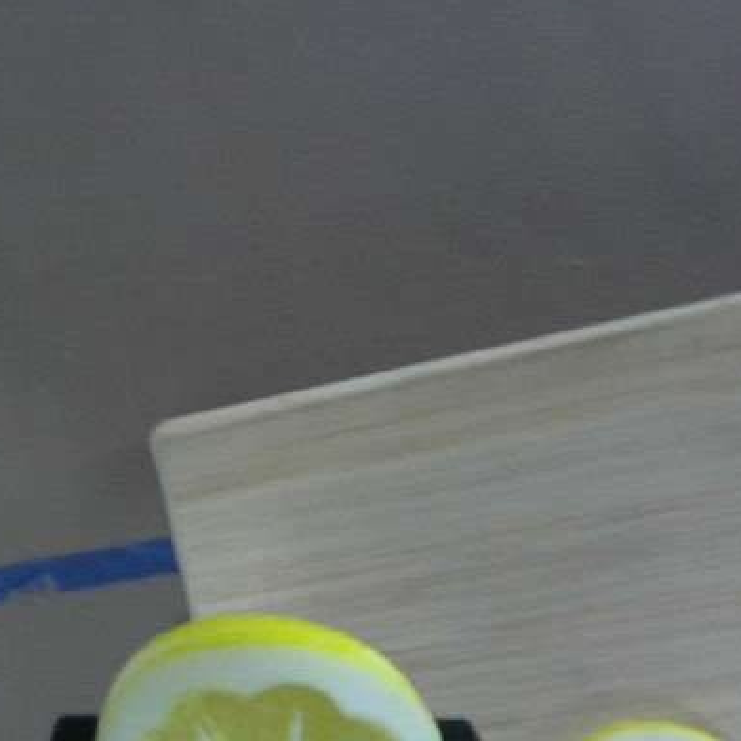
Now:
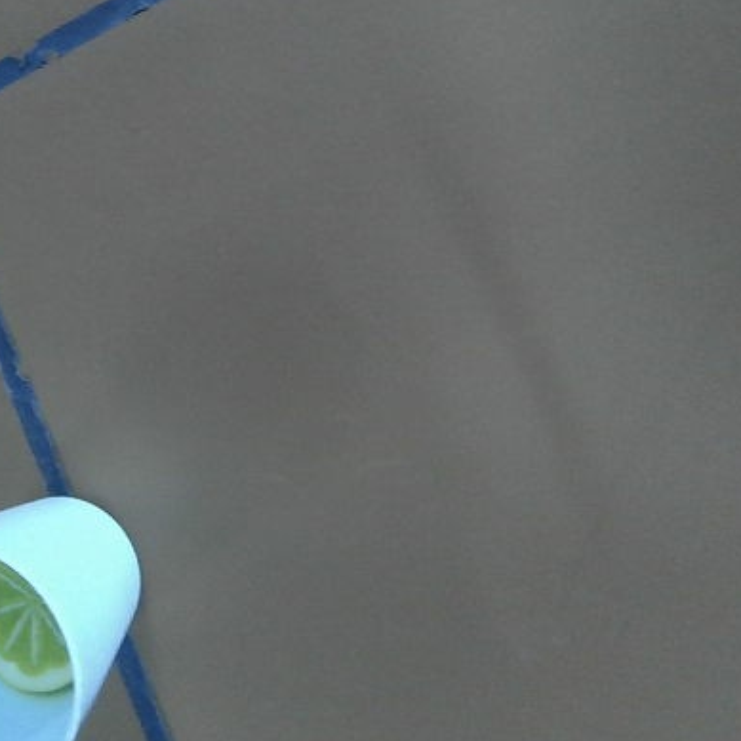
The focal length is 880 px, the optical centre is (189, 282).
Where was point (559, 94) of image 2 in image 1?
out of view
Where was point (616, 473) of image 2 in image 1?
out of view
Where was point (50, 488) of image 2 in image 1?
out of view
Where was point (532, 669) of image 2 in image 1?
out of view
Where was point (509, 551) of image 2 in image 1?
out of view
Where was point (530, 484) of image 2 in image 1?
out of view
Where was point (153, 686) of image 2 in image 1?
out of view
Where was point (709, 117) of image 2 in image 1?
out of view
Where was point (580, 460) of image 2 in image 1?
out of view
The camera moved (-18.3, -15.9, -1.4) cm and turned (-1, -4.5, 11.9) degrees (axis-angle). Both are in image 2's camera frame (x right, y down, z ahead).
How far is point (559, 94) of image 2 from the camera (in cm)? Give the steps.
Same point in image 1: out of view, so can't triangulate
Depth by eye ~ 27.7 cm
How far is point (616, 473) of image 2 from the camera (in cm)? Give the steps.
Same point in image 1: out of view, so can't triangulate
Depth by eye ~ 27.6 cm
